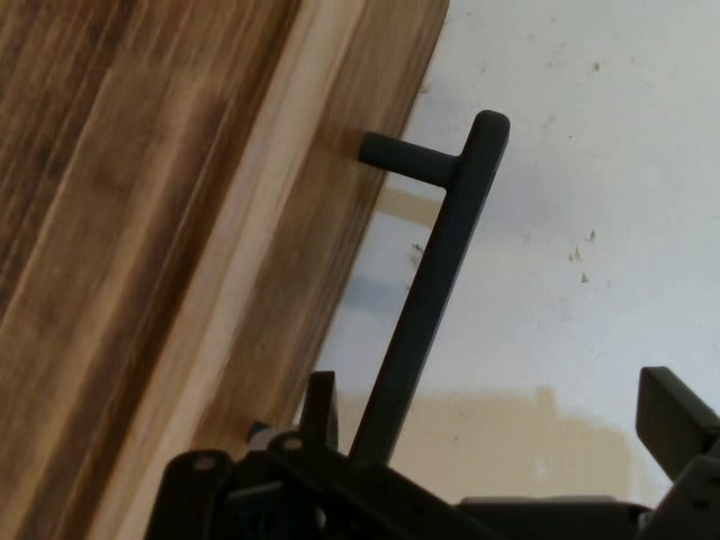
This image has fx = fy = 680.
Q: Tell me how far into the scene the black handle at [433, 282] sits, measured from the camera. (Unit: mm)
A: around 264mm
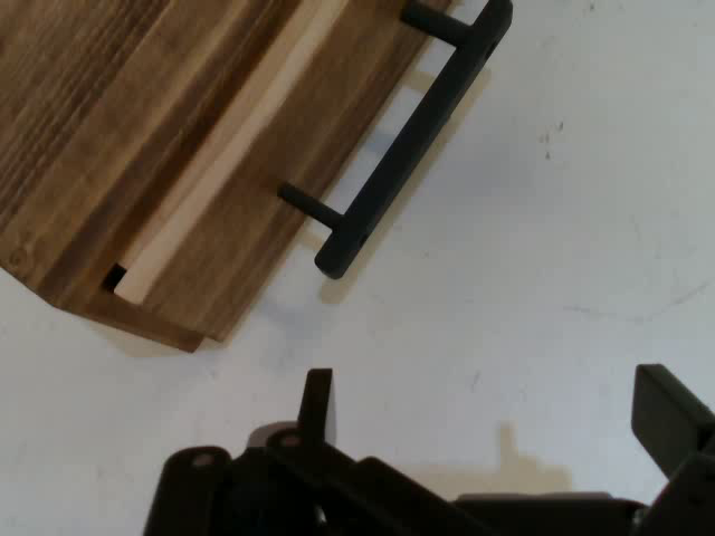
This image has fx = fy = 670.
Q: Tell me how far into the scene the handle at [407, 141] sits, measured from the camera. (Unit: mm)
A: around 361mm
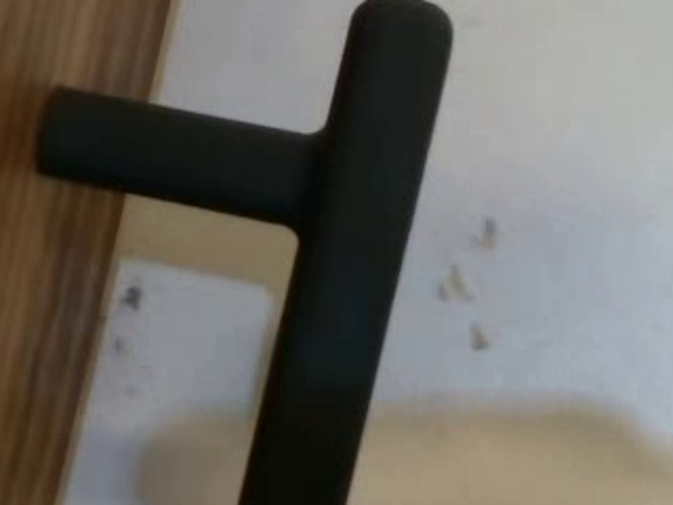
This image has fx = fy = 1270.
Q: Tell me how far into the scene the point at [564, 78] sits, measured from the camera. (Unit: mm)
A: around 249mm
